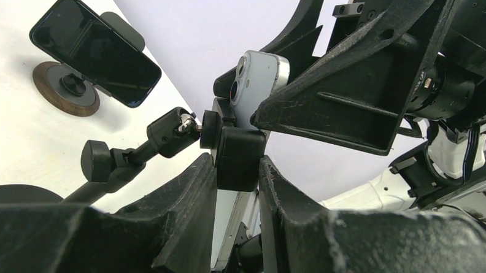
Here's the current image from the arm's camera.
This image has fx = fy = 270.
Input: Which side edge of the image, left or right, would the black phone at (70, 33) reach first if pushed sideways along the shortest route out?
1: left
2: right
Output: 1: left
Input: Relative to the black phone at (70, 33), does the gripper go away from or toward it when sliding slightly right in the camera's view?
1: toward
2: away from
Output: 2: away from
